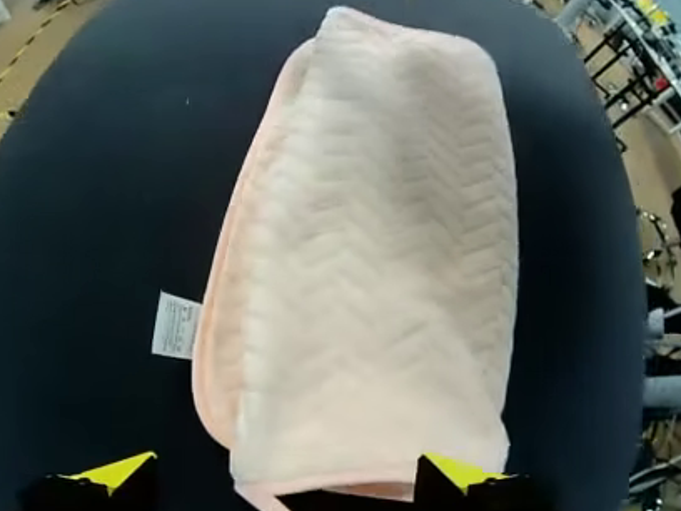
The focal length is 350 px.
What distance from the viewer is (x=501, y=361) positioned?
199 mm

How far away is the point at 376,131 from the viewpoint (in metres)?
0.224

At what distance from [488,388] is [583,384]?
0.467 feet

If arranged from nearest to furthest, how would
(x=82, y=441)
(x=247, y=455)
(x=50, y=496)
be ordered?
(x=50, y=496) → (x=247, y=455) → (x=82, y=441)

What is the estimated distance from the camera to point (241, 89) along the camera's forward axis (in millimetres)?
251

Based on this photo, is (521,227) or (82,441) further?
(521,227)

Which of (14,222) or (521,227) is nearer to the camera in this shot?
(14,222)

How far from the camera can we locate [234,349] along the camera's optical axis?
168 millimetres

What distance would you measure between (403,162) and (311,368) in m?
0.139

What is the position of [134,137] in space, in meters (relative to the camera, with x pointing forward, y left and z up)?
(0.220, 0.145, 0.095)

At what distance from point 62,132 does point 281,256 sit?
21.8cm

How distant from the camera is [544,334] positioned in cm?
24.3

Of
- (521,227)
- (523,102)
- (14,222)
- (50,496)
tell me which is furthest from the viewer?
(523,102)

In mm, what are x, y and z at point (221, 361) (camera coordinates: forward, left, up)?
(164, 60, -53)

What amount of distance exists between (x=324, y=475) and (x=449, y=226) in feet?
0.516

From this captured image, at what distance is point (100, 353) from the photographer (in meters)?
0.170

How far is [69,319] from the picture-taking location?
171 millimetres

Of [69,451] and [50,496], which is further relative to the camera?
[69,451]

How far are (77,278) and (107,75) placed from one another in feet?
0.625

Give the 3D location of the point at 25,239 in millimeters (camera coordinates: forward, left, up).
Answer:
(179, 219, 25)

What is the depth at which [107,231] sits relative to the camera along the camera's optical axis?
19.4 cm

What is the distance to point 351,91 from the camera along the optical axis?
0.233m

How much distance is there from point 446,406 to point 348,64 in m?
0.237
